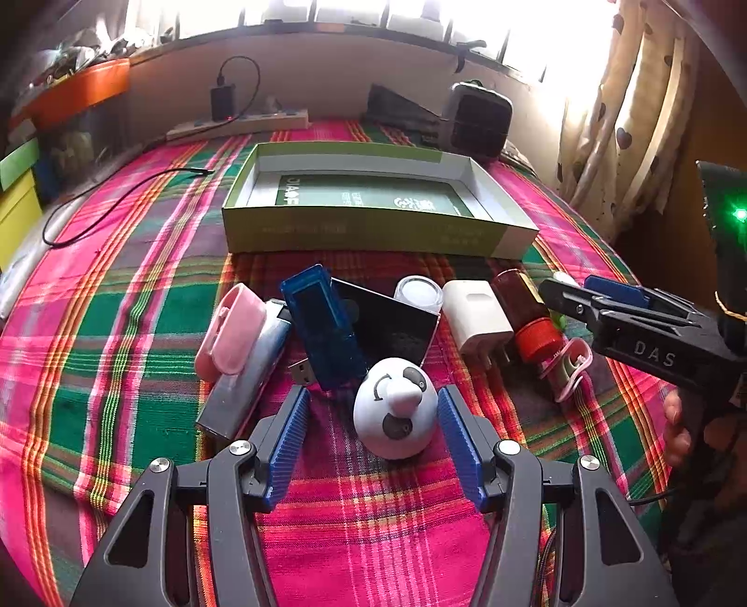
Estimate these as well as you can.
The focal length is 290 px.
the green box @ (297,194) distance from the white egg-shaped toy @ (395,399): 206 mm
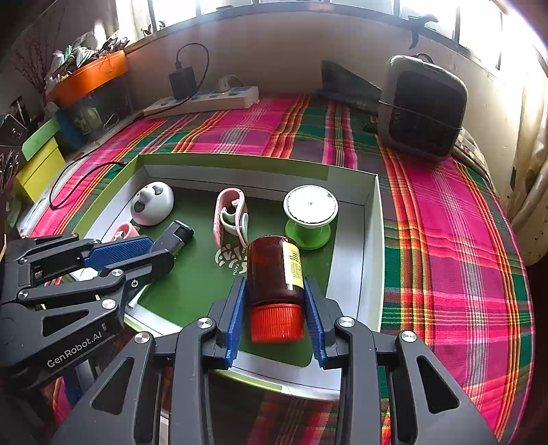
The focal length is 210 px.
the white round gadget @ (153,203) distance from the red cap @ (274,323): 144 mm
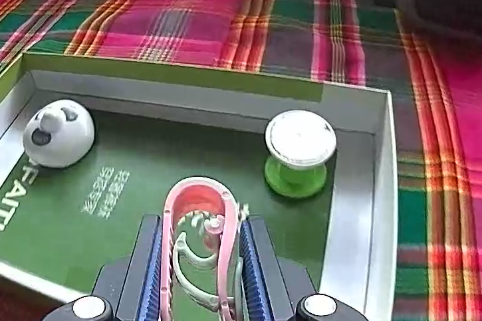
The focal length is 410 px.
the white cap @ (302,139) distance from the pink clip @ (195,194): 87 mm
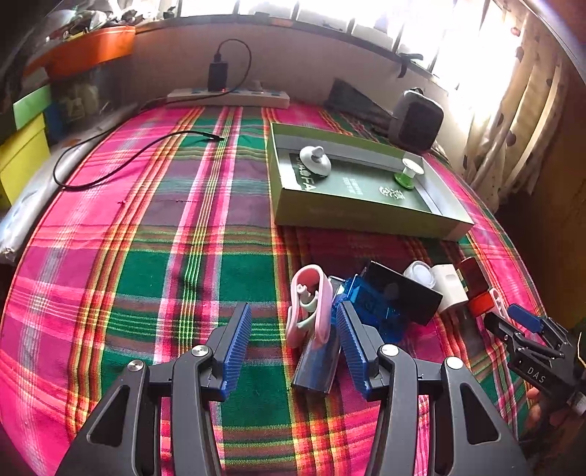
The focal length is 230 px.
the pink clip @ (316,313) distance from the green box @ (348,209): 92 mm
